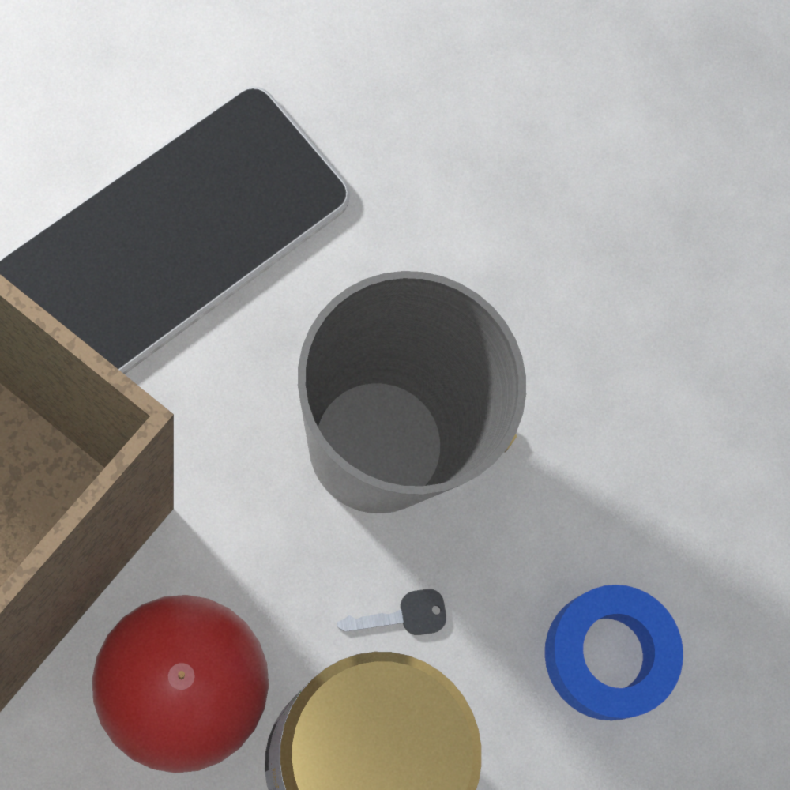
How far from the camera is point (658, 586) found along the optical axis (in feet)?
2.350

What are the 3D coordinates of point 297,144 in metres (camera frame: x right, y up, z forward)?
(-0.045, 0.117, 0.739)

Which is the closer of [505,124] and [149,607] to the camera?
[149,607]

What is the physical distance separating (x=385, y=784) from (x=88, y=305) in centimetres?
26.2

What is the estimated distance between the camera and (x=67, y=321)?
27.66 inches

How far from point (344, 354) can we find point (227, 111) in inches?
5.72

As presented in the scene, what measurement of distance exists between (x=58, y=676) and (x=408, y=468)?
0.176 m

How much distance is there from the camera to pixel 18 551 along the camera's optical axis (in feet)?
2.229

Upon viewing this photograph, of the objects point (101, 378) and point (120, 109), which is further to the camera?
point (120, 109)

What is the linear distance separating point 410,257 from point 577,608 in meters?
0.180

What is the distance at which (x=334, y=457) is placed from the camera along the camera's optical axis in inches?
23.49

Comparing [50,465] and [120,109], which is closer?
[50,465]

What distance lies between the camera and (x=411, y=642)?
2.279ft

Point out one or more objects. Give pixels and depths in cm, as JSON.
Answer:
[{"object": "key", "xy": [408, 615], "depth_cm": 69.5}, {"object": "cup", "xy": [408, 389], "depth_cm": 71.8}]

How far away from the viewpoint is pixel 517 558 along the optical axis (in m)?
0.711

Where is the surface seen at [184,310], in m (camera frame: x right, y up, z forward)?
(-0.094, 0.038, 0.711)

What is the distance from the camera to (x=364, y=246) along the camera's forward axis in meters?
0.739

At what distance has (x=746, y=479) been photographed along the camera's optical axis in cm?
73.5
